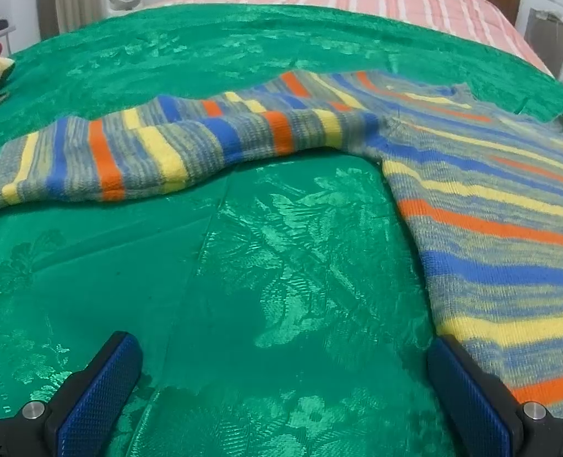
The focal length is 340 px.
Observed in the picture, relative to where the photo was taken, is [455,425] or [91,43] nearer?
[455,425]

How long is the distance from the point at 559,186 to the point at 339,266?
179mm

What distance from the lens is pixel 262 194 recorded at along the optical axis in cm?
14.2

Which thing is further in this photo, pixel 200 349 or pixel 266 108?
pixel 266 108

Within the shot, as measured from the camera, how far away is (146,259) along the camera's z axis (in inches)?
4.39

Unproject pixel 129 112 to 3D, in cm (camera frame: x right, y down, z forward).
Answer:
(-9.4, -7.3, 18.7)

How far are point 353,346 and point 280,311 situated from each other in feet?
0.079

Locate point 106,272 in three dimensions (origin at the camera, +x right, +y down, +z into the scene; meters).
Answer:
(-0.060, 0.015, 0.105)

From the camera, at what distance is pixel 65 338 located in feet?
0.279

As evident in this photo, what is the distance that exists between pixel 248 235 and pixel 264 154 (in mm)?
50

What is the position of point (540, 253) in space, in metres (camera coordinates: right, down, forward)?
(0.116, 0.010, 0.120)

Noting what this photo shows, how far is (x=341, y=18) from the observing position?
2.037 feet

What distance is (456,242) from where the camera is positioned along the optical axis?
119 mm

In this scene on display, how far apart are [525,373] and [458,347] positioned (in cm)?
3.0

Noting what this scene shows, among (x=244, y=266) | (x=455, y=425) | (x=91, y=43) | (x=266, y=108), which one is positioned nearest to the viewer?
(x=455, y=425)

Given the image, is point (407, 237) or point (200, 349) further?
point (407, 237)

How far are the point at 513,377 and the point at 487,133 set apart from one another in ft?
0.636

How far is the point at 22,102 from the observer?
241 millimetres

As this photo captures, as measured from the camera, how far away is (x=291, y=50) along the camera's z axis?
0.346 metres

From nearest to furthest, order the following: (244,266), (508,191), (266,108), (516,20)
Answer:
1. (244,266)
2. (508,191)
3. (266,108)
4. (516,20)

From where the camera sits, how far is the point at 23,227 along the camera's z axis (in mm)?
119

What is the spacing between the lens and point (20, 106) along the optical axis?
0.761 ft

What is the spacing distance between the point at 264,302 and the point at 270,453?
0.046 m
